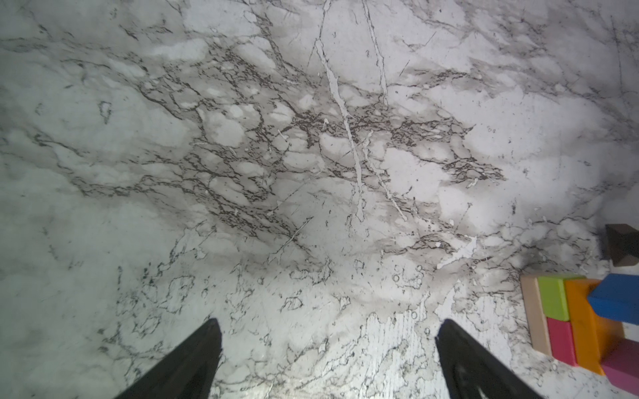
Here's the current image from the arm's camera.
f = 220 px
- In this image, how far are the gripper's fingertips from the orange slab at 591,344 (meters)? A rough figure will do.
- 0.20 m
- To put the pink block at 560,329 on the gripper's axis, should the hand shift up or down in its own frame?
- down
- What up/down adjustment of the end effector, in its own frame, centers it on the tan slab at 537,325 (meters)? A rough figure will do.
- 0.08 m down
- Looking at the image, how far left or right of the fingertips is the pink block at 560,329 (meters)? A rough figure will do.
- 0.18 m to the right
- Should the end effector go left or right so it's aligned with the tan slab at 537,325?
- right
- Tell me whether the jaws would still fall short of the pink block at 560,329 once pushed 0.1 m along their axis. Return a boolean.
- false
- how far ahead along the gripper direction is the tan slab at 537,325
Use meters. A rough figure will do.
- 0.06 m
